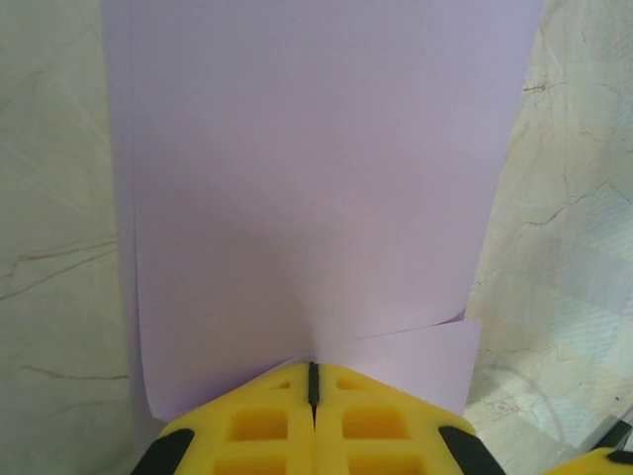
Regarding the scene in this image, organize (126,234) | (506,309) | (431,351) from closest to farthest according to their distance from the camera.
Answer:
(126,234) < (431,351) < (506,309)

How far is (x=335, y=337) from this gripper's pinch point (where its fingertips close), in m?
0.012

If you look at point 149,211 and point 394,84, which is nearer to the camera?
point 149,211

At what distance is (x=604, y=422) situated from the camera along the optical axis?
0.344m

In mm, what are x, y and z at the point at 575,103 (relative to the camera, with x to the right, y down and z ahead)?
(89, -45, 129)

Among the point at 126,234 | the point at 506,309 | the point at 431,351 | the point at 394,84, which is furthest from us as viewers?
the point at 506,309

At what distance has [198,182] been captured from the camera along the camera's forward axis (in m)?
0.064

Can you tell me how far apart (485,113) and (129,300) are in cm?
9.6

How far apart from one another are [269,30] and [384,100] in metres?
0.029

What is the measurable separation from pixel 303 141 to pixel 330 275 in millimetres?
31

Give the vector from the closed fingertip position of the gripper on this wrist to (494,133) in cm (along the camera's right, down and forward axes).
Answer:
(5.0, -6.5, 1.5)

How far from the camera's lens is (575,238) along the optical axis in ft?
0.547

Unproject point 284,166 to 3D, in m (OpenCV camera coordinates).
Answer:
(-0.005, -0.013, 0.072)

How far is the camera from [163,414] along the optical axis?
7.4 cm

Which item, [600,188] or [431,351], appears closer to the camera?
[431,351]

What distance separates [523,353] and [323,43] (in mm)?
165

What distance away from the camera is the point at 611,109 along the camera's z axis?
14.7 cm

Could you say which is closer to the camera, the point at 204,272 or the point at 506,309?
the point at 204,272

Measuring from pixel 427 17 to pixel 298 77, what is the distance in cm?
3.5

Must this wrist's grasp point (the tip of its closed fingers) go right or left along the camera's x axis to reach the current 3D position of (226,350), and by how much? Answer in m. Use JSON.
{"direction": "left", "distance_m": 0.018}

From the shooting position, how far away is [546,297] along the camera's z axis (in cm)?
16.8

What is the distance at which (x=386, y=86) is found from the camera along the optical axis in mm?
80

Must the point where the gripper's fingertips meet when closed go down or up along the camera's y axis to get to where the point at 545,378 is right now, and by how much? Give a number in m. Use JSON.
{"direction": "down", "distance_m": 0.039}

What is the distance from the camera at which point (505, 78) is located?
0.103 meters

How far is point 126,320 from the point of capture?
0.064 metres

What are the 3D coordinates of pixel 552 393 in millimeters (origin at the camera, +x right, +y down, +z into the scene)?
(139, 89, 221)

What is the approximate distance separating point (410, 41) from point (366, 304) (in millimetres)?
61
